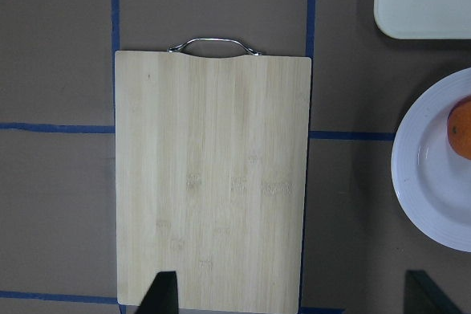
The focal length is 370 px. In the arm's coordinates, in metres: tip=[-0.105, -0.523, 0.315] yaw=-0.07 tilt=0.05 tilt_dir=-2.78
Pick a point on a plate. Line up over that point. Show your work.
Plate: at (455, 197)
Spot straight below the gripper: (280, 161)
Error right in the image ~ 0.218 m
Error up in the image ~ -0.048 m
Image right, in the arm's axes = (cos(yaw), sin(yaw)) = (cos(-0.07), sin(-0.07)) = (0.998, -0.070)
Image up, in the arm's axes = (-sin(yaw), cos(yaw)) = (0.070, 0.998)
Move = error right * image right + error up * image up = 0.218 * (0.998, -0.070) + (-0.048) * (0.070, 0.998) = (0.214, -0.063) m
Target = tip + move = (-0.105, -0.523) + (0.214, -0.063) = (0.109, -0.586) m
Distance to move = sqrt(0.214**2 + (-0.063)**2) = 0.223 m
Already lined up (within 0.02 m)? 0.223 >= 0.02, so no
